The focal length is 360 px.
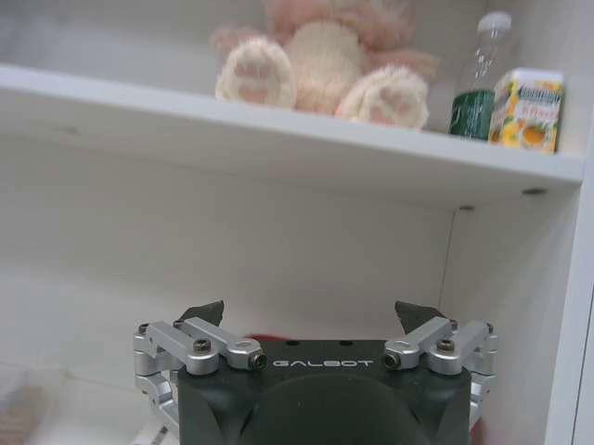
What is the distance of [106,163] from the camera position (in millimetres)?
528

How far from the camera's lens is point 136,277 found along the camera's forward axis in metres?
0.519

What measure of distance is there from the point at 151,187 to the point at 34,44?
0.290 metres

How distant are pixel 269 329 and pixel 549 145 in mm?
385

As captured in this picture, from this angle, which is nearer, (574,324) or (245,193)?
(574,324)

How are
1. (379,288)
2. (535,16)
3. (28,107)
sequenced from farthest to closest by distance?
1. (379,288)
2. (535,16)
3. (28,107)

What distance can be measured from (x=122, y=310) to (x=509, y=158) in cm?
50.4

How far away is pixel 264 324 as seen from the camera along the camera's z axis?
0.507 metres

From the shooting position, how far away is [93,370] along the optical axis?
514 millimetres

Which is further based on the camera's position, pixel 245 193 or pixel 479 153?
pixel 245 193

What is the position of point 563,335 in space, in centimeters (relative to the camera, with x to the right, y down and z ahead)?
(19.6, 8.0, 25.9)

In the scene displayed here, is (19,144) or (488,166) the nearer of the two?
(488,166)

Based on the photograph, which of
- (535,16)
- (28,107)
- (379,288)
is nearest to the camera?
(28,107)

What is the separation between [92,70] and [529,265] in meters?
0.613

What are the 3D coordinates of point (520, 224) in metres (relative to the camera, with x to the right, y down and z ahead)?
(0.212, 0.001, 0.335)

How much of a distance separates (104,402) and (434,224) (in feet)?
1.626

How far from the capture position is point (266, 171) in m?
0.450

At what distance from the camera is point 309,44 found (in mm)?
388

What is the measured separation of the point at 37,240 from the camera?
0.529 meters

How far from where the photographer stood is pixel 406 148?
27.1cm

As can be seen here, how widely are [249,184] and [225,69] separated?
228 mm

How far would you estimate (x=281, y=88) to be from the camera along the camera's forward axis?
300mm

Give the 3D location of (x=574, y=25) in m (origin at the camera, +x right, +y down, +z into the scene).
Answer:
(0.241, -0.170, 0.308)
